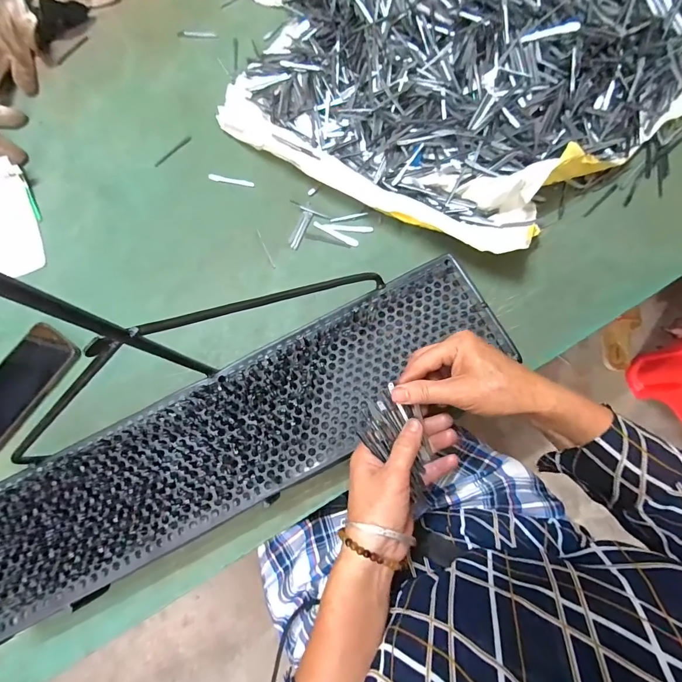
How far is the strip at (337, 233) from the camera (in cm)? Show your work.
Opposite edges: (313, 222), (357, 246)
True size ≈ 6.9 cm
Apparent size = √((357 - 313)² + (246 - 222)²) = 50 px
Focal length ≈ 370 px
Depth = focal length × true size / apparent size = 370 × 6.9 / 50 = 51.1 cm
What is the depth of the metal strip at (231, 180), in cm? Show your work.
Opposite edges: (207, 176), (254, 185)
True size ≈ 6.9 cm
Apparent size = √((254 - 207)² + (185 - 176)²) = 48 px
Depth = focal length × true size / apparent size = 370 × 6.9 / 48 = 53.2 cm
